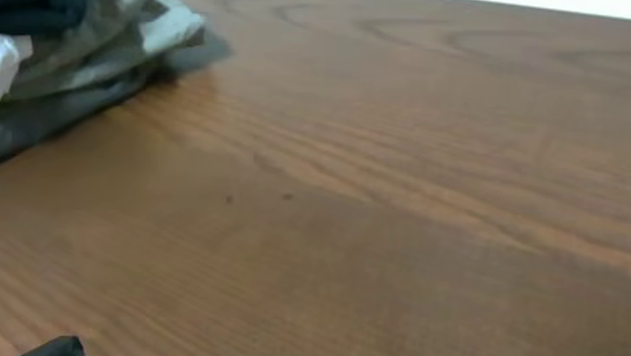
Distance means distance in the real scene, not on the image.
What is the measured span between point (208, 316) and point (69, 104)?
255 millimetres

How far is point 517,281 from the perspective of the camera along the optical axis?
276 mm

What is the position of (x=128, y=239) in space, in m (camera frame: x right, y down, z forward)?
(-0.113, 0.037, 0.339)

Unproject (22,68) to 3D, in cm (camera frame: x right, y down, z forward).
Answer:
(-21.2, -8.0, 41.3)

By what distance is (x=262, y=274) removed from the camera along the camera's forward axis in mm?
302

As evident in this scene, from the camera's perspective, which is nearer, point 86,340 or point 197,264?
point 86,340

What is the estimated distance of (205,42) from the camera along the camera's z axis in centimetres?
56.5

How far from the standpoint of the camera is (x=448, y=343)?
25.2 cm

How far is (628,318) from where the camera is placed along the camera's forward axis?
25.0 centimetres

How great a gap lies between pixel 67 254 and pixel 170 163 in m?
0.10

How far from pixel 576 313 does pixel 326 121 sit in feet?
0.75

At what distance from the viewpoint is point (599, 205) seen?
1.027 ft

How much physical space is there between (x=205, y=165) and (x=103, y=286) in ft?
0.38

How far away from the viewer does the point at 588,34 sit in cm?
49.2

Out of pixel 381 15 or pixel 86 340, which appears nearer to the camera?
pixel 86 340

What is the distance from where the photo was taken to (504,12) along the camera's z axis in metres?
0.55

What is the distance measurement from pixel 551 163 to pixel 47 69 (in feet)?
1.23

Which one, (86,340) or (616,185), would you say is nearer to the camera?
(86,340)

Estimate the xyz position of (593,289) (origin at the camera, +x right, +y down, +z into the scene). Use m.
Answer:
(0.142, 0.057, 0.266)

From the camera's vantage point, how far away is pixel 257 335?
27.1 cm

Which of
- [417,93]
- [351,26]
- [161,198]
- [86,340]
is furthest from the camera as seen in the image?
[351,26]

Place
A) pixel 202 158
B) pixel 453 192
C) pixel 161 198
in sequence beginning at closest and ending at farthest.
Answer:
pixel 453 192 < pixel 161 198 < pixel 202 158

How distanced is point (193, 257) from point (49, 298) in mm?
79
